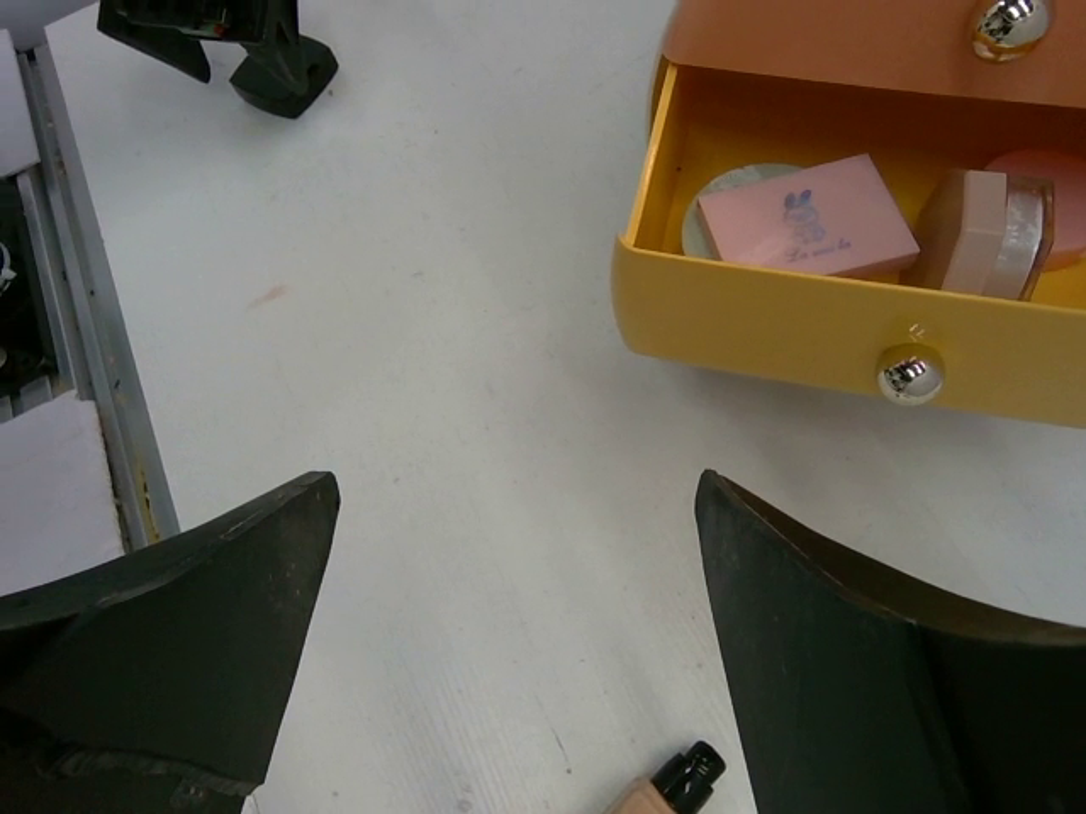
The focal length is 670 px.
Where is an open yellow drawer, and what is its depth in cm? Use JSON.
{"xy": [764, 331], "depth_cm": 25.2}
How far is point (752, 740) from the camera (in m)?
0.113
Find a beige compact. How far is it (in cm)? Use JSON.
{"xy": [976, 229], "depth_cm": 22.8}
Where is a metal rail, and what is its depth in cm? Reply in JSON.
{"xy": [85, 340], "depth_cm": 48.0}
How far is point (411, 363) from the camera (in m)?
0.428
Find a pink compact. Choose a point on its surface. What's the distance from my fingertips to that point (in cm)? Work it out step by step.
Where the fingertips would meet: at (515, 491), depth ≈ 14.9 cm
Pink compact: at (798, 211), depth ≈ 26.7 cm
Ahead = object depth − fingertip depth = 26.7 − 14.9 = 11.8 cm
Right of the fingertips ≈ 10.9 cm
Down from the fingertips ≈ -10.0 cm
Distance = √(ahead² + right² + down²) = √(11.8² + 10.9² + (-10.0)²) = 18.9 cm
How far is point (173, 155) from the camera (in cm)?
53.0
